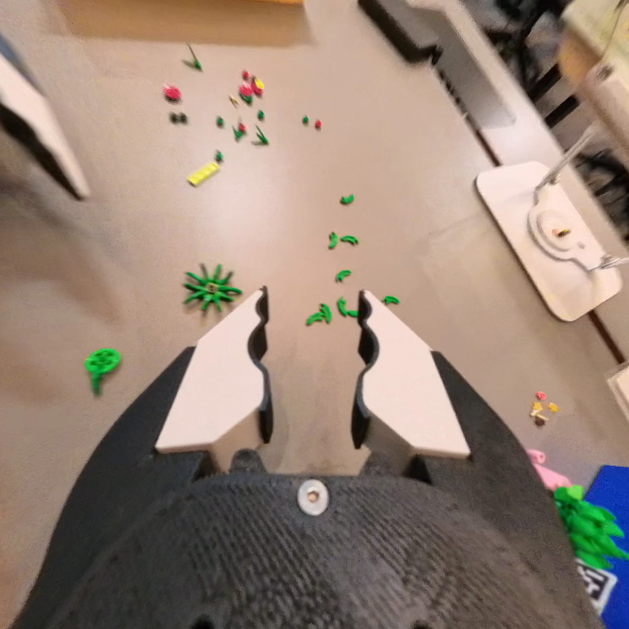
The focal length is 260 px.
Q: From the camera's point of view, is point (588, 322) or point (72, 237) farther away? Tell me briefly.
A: Point (588, 322) sits farther back.
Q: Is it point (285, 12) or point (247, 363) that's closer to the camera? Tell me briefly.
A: Point (247, 363), it seems.
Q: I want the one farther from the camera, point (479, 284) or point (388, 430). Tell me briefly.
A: Probably point (479, 284).
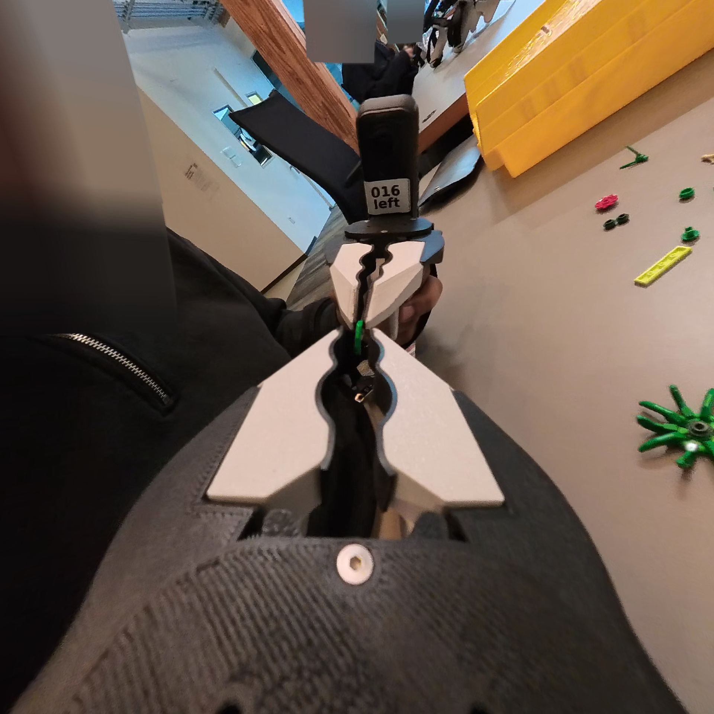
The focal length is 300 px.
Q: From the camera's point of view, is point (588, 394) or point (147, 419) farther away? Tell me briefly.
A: Point (147, 419) sits farther back.
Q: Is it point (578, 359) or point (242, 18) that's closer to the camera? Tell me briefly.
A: Point (578, 359), it seems.
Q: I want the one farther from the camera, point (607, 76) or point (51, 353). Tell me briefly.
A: Probably point (607, 76).
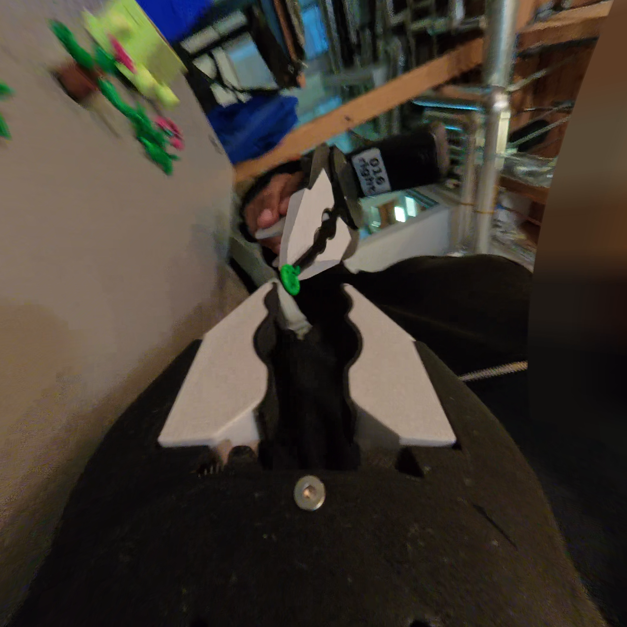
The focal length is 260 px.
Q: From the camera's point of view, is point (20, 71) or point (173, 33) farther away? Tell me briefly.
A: Point (173, 33) sits farther back.
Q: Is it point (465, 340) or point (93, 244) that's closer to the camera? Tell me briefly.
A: Point (93, 244), it seems.
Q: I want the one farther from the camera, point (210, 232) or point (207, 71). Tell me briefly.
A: Probably point (207, 71).
